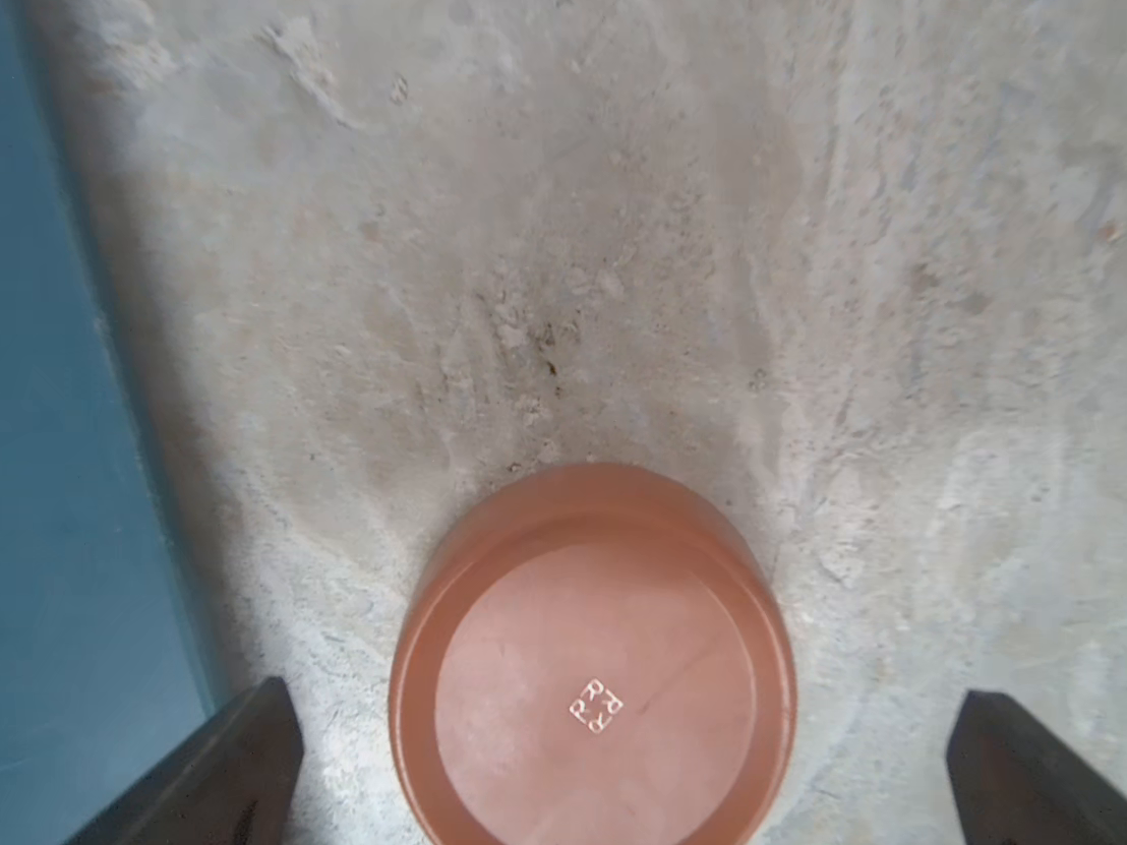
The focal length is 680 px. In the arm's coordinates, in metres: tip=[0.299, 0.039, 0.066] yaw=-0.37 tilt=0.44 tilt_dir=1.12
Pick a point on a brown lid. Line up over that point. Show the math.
Brown lid: at (596, 700)
Where the gripper would land: (616, 595)
Error right in the picture: about -0.005 m
Error up in the picture: about -0.021 m
Picture right, in the arm's axes = (cos(yaw), sin(yaw)) = (cos(-0.37), sin(-0.37)) = (0.932, -0.362)
Picture up, in the arm's axes = (-sin(yaw), cos(yaw)) = (0.362, 0.932)
Move = error right * picture right + error up * picture up = -0.005 * (0.932, -0.362) + (-0.021) * (0.362, 0.932) = (-0.012, -0.018) m
Target = tip + move = (0.299, 0.039) + (-0.012, -0.018) = (0.287, 0.021) m
Distance to move = sqrt((-0.012)^2 + (-0.018)^2) = 0.022 m
Lined up already (within 0.02 m)? 0.022 >= 0.02, so no
